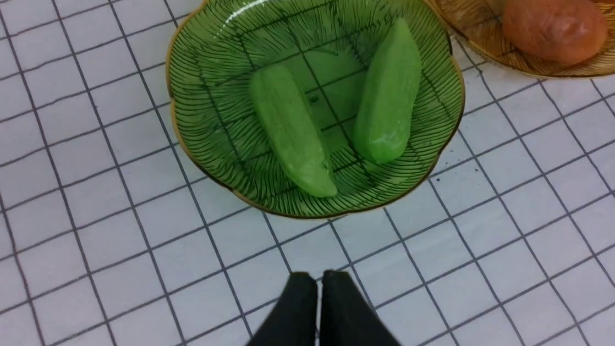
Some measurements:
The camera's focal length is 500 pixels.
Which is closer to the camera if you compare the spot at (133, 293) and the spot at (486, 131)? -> The spot at (133, 293).
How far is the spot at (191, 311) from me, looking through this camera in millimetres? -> 386 mm.
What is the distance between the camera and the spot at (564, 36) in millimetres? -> 430 mm.
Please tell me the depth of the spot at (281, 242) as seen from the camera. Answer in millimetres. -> 408 mm.
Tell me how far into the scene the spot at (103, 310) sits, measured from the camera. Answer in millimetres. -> 383 mm.
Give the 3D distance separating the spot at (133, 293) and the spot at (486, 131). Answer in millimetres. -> 332 mm.
